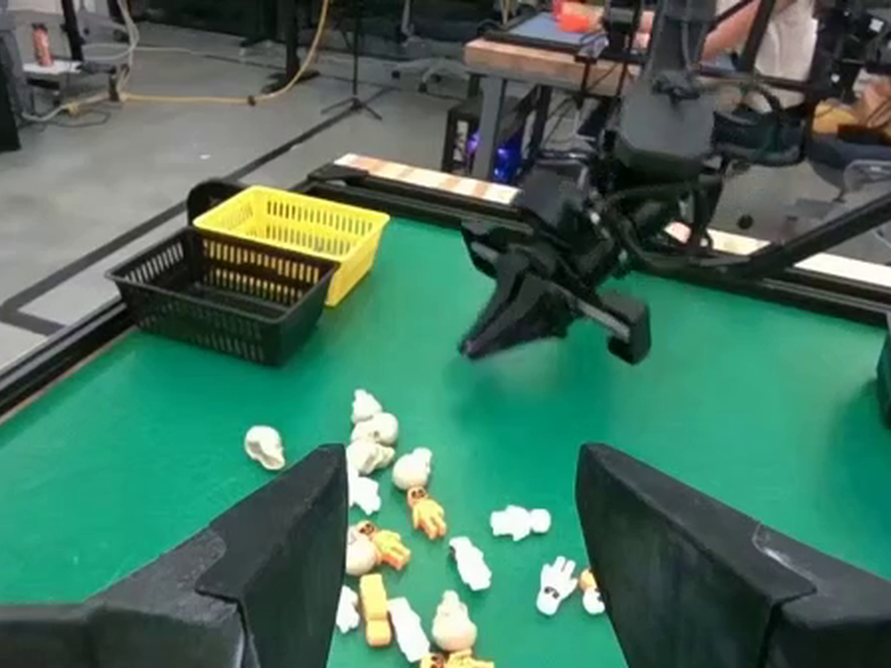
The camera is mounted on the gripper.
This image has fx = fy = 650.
How broad is the black basket at [267, 291], in m? Tell me briefly.
The black basket at [267, 291] is roughly 0.160 m across.

Report the point-to-point distance between the yellow basket at [315, 227] and the black basket at [267, 291]. (Unit: m) Answer in a sentence.
The Euclidean distance from the yellow basket at [315, 227] to the black basket at [267, 291] measures 0.111 m.

